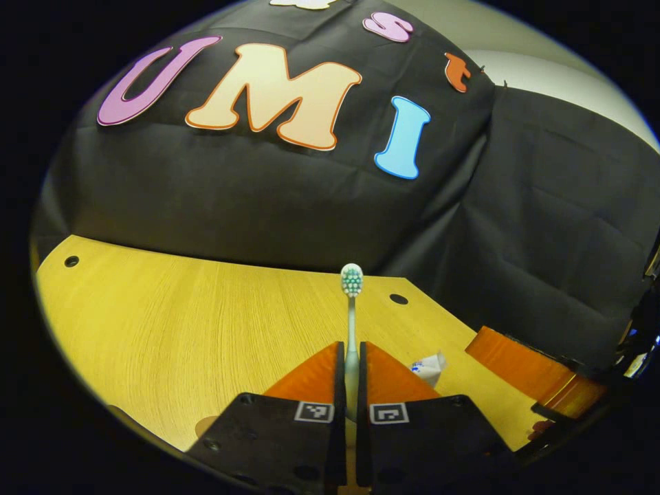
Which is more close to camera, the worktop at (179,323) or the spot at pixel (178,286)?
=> the worktop at (179,323)
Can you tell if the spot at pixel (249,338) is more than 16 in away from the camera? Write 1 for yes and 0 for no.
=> 0
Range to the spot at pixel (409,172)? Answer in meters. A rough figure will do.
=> 0.60 m
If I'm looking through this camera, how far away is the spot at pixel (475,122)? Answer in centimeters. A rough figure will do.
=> 60 cm
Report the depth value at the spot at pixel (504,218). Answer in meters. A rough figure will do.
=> 0.56 m
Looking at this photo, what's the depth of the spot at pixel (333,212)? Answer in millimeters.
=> 574 mm
